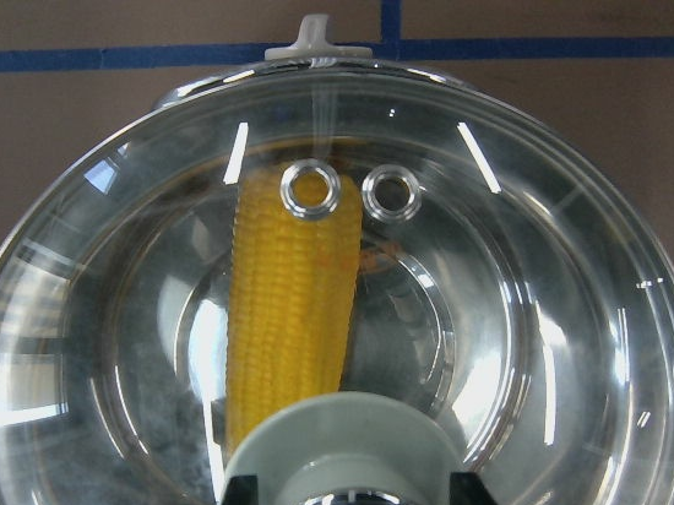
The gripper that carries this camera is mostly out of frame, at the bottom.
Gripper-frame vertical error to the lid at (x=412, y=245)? 7.1 centimeters up
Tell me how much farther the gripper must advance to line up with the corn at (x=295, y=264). around 5.6 centimeters
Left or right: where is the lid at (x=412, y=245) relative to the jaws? right
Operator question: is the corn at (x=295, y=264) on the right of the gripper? nope
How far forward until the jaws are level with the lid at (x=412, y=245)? around 10.8 centimeters
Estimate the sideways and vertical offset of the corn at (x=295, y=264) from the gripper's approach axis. 1.8 centimeters to the left, 6.5 centimeters up
